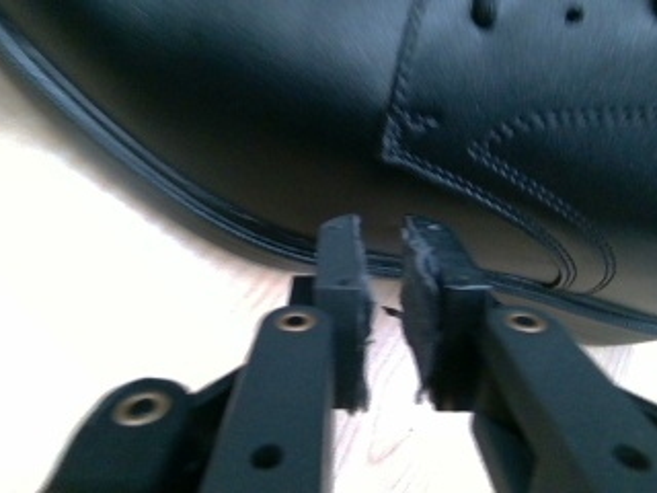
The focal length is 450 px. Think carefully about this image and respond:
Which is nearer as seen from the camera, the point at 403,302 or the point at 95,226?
the point at 403,302

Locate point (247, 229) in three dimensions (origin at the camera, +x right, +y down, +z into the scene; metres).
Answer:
(-0.023, -0.005, 0.129)

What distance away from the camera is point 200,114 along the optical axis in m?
0.11

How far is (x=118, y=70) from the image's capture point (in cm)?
11.1

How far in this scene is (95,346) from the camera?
11.7 cm

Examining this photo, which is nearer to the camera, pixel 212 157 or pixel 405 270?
pixel 405 270

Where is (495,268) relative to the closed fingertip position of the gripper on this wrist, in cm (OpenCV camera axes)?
(3.4, 0.4, 1.1)

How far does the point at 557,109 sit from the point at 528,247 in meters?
0.03

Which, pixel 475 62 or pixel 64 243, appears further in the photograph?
pixel 64 243

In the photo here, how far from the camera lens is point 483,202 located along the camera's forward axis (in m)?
0.10

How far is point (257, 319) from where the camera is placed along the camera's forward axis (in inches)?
5.31

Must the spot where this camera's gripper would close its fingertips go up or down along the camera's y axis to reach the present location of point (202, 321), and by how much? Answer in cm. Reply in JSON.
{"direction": "down", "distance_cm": 2.0}

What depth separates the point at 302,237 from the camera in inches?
4.71

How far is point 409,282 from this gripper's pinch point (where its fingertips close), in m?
0.02

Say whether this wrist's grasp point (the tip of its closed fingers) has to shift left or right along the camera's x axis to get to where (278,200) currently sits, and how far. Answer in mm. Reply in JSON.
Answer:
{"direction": "left", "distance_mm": 24}

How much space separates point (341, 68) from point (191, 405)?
0.08 m

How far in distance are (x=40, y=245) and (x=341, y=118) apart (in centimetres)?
8.6

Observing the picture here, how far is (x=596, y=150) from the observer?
9.8 centimetres

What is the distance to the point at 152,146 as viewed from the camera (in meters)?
0.12

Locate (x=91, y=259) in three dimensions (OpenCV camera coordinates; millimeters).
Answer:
(-65, 4, 122)

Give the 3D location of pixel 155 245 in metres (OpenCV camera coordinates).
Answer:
(-0.050, 0.000, 0.130)

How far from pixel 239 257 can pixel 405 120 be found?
6.6 centimetres

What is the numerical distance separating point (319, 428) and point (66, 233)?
102mm

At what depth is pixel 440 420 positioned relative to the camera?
14.8 cm

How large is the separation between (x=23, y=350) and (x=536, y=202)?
133mm
